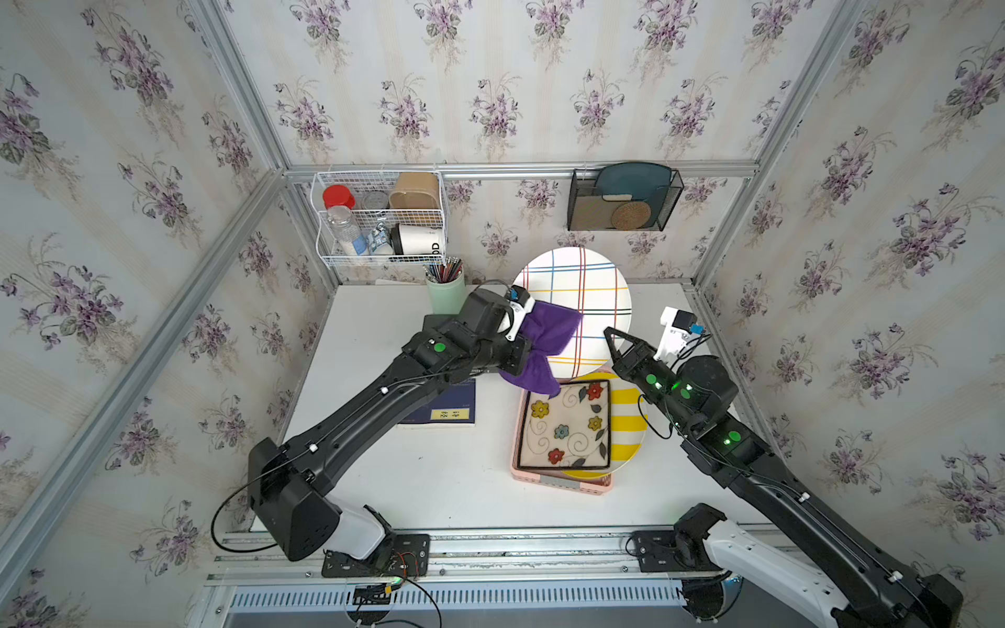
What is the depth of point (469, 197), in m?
1.06
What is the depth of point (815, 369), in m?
0.84
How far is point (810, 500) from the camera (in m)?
0.46
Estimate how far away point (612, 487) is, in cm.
76.3
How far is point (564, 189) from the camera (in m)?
1.03
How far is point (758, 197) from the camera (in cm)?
100.5
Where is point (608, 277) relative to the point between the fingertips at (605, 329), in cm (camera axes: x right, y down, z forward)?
0.8, -9.4, 1.3
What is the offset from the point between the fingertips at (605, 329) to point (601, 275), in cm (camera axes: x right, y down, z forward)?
-0.4, -10.0, 1.7
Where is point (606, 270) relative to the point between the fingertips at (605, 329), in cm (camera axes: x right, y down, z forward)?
0.4, -10.8, 1.3
